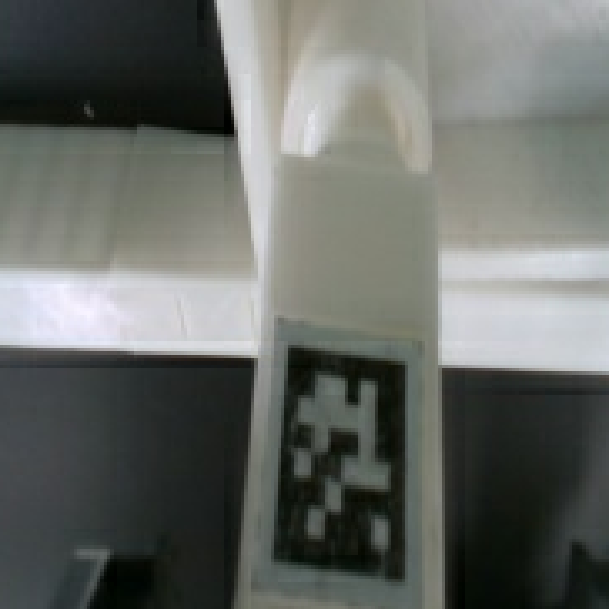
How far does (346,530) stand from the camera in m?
0.08

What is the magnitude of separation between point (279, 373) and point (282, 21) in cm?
5.5

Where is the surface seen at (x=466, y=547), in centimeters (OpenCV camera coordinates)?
(8.9, 7.5, 28.4)

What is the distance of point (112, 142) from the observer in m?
0.15

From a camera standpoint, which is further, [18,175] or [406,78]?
[18,175]

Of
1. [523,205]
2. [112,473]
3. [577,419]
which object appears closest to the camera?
[523,205]

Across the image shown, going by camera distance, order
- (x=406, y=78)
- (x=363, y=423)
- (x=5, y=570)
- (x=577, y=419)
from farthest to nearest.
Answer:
(x=5, y=570)
(x=577, y=419)
(x=406, y=78)
(x=363, y=423)

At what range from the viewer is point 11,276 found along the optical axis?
0.14 m

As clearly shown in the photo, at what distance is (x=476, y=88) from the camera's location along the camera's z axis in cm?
13.8

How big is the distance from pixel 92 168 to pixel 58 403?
0.10 metres

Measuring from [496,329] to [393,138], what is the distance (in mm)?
55

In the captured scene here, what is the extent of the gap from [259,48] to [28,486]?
0.22 meters

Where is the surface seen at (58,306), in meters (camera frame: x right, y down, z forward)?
(-0.064, 0.000, 0.144)

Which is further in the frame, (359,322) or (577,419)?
(577,419)

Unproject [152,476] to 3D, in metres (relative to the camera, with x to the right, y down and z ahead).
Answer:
(-0.073, 0.047, 0.260)

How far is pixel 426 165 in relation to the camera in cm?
11.3

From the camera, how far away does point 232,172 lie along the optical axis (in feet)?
0.48

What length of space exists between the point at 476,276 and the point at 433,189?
4.3 centimetres

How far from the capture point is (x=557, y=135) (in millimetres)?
141

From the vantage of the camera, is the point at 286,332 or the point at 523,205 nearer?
the point at 286,332

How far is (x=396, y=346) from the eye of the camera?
8.8 centimetres

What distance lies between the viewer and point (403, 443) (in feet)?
0.27
